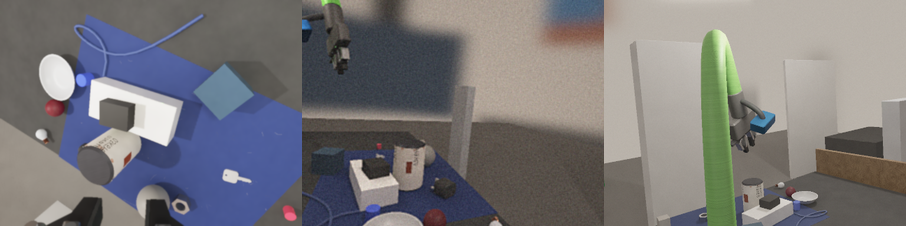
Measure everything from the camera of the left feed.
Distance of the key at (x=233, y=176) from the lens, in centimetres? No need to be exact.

35 cm

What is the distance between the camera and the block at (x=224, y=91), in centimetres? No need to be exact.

26 cm

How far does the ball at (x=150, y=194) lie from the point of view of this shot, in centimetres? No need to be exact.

38 cm

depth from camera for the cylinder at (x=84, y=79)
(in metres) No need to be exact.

0.38 m

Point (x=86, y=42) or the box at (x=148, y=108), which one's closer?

the box at (x=148, y=108)

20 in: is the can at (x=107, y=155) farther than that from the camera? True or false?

false

